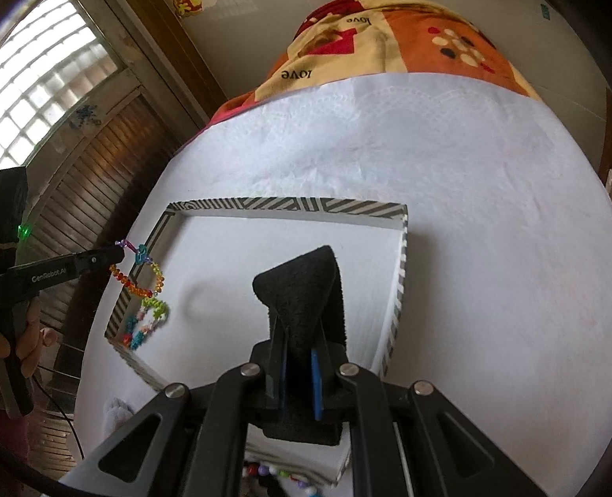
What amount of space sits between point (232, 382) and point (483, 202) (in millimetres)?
275

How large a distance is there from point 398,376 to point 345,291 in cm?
8.6

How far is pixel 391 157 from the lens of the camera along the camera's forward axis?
0.263 metres

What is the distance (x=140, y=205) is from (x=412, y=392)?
0.658 m

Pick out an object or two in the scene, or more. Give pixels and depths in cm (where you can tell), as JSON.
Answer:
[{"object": "colourful bracelet", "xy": [147, 322]}, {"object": "tray", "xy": [289, 206], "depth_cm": 25.1}, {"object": "black cloth", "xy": [305, 283], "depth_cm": 11.1}, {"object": "bead bracelet", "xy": [139, 277]}]

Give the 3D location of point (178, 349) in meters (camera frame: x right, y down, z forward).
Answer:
(-0.143, 0.112, 0.226)

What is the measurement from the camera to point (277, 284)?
0.383 ft

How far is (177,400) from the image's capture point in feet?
0.184

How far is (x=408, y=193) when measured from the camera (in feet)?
0.799

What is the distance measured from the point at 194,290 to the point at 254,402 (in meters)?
0.228

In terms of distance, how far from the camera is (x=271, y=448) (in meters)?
0.148

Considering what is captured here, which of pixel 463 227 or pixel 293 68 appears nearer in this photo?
pixel 463 227

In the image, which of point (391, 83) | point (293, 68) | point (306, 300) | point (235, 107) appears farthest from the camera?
point (235, 107)

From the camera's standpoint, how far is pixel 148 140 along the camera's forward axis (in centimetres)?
49.6

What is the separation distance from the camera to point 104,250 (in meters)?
0.173

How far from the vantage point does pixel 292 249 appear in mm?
249

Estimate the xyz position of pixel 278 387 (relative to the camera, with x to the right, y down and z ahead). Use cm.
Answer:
(-0.9, 4.7, 7.2)

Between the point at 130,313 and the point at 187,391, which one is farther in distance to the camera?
the point at 130,313
